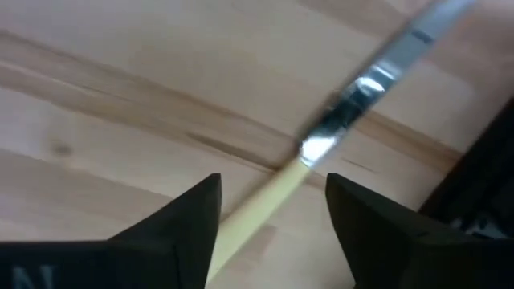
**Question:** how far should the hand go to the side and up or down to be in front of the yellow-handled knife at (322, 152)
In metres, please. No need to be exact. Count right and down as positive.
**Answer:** 0.03, 0.00

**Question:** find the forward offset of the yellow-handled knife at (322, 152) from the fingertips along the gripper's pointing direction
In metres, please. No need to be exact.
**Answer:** 0.04

